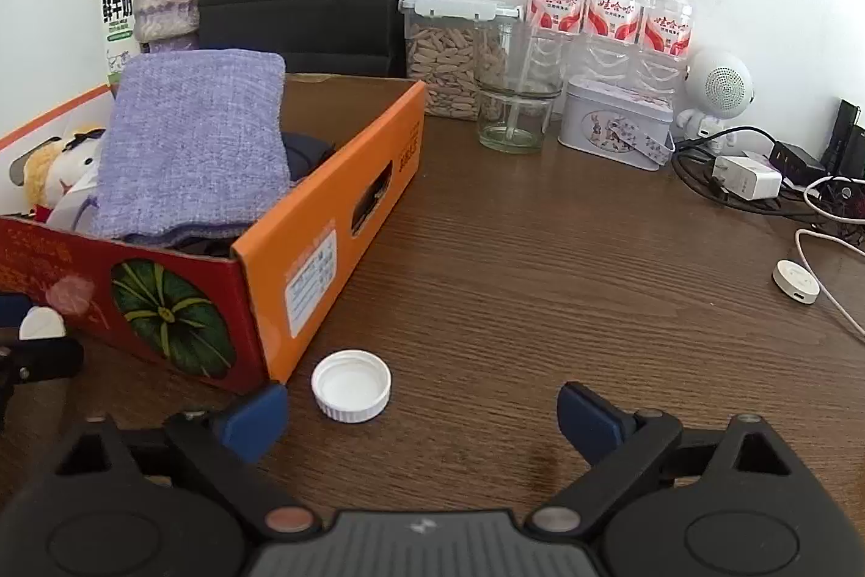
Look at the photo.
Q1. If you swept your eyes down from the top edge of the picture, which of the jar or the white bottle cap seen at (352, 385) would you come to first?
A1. The jar.

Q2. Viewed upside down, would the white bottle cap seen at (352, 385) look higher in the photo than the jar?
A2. Yes.

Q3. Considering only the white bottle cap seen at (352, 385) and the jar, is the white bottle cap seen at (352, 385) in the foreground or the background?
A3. The foreground.

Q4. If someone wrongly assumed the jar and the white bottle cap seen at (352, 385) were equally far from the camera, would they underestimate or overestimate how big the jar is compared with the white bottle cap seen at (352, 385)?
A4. Underestimate.

